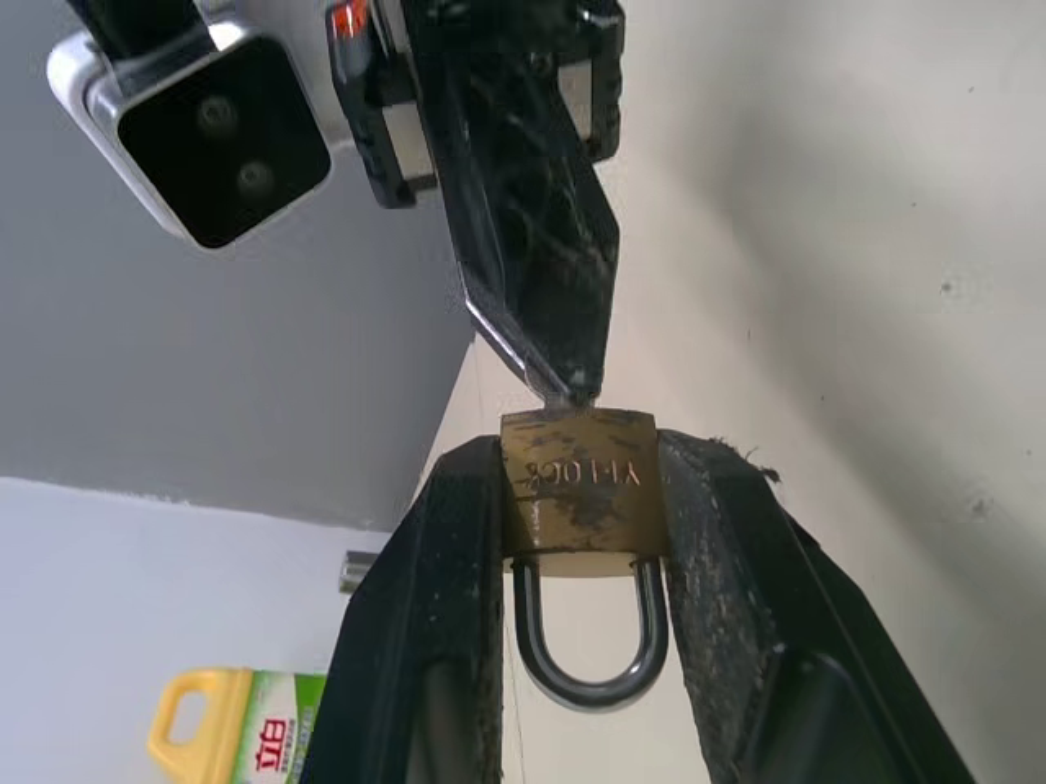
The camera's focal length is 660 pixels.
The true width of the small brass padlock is 2.0 centimeters.
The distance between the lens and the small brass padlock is 8.9 centimeters.
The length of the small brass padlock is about 4.1 centimeters.
